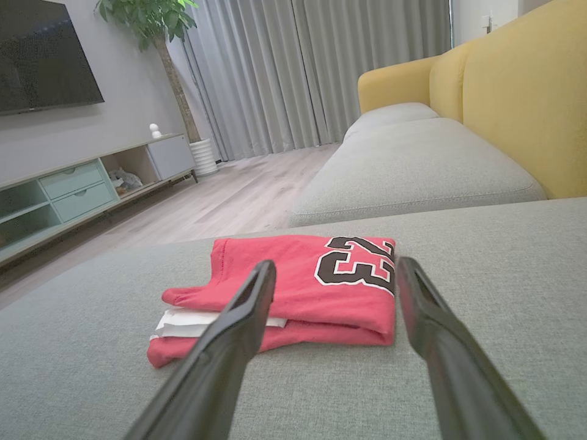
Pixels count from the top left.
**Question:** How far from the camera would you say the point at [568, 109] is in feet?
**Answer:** ~1.6 feet

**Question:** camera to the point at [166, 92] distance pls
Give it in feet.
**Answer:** ~11.2 feet

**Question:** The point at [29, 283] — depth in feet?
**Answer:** ~5.6 feet

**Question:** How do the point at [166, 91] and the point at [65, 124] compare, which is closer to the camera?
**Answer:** the point at [65, 124]

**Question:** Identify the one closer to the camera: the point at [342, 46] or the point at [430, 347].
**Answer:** the point at [430, 347]

